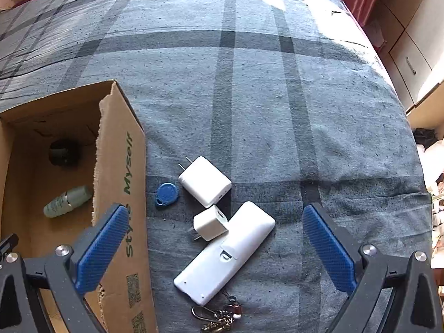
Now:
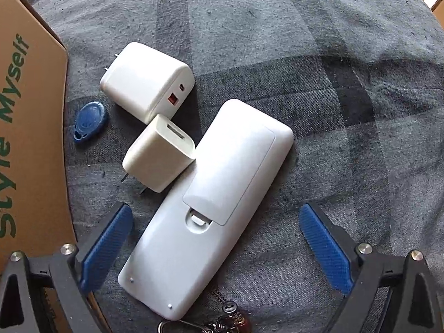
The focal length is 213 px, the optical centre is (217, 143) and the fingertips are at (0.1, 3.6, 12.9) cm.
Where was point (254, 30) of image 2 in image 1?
[268, 159]
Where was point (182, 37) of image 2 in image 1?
[227, 155]
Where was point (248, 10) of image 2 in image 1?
[267, 143]
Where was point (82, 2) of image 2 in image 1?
[150, 87]
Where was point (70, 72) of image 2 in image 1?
[148, 153]
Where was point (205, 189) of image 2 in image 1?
[232, 243]
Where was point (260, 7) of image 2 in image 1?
[275, 140]
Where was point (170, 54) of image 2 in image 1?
[218, 165]
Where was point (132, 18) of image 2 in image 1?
[195, 127]
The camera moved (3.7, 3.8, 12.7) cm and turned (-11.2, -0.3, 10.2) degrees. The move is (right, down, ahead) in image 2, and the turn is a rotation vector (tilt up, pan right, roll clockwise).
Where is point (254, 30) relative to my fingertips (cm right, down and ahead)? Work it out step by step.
Match in image 1: (268, 159)
Lens distortion: too large to triangulate
Estimated depth ≈ 13.6 cm
Right of the camera ≈ 2.7 cm
Down from the camera ≈ -8.1 cm
From the fingertips = (right, down, depth) − fingertips = (2.7, -8.1, 13.6) − (0.1, 3.6, 12.9) = (2.6, -11.7, 0.7) cm
If I closed now, would that point be between the fingertips? no
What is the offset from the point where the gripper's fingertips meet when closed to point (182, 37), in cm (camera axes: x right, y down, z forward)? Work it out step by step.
Match in image 1: (227, 155)
Lens distortion: too large to triangulate
Estimated depth ≈ 14.1 cm
Right of the camera ≈ -2.6 cm
Down from the camera ≈ -7.8 cm
From the fingertips = (right, down, depth) − fingertips = (-2.6, -7.8, 14.1) − (0.1, 3.6, 12.9) = (-2.7, -11.4, 1.2) cm
If I closed now, would that point be between the fingertips? no
